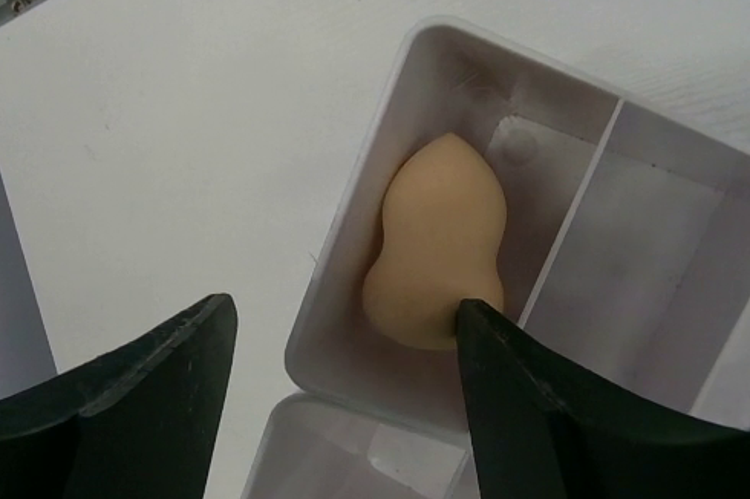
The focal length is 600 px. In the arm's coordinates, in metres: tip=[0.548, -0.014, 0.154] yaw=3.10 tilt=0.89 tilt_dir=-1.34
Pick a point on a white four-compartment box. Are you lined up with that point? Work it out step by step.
White four-compartment box: at (677, 262)
Going straight down, the gripper lands at: (358, 303)
Offset right in the picture ≈ 0.093 m
Offset up in the picture ≈ 0.005 m
Picture right, in the arm's axes = (cos(yaw), sin(yaw)) = (cos(3.10), sin(3.10)) = (-0.999, 0.042)
Picture up, in the arm's axes = (-sin(yaw), cos(yaw)) = (-0.042, -0.999)
Move = offset right * picture right + offset up * picture up = 0.093 * (-0.999, 0.042) + 0.005 * (-0.042, -0.999) = (-0.093, -0.001) m
New position = tip + move = (0.548, -0.014) + (-0.093, -0.001) = (0.455, -0.015) m
Length of the move = sqrt((-0.093)^2 + (-0.001)^2) = 0.093 m
Lined up (within 0.02 m)? 0.093 >= 0.02, so no
